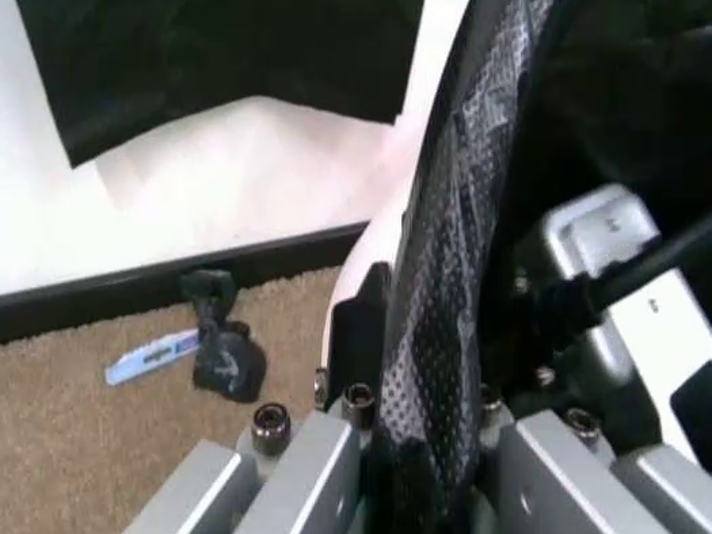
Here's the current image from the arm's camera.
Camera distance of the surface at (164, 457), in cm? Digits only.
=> 44.9
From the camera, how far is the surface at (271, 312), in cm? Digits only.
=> 56.4
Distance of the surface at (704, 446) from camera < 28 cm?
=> Yep.
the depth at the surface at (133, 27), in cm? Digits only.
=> 31.2
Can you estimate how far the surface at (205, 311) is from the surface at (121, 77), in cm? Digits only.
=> 25.1
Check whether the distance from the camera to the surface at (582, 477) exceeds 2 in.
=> Yep.
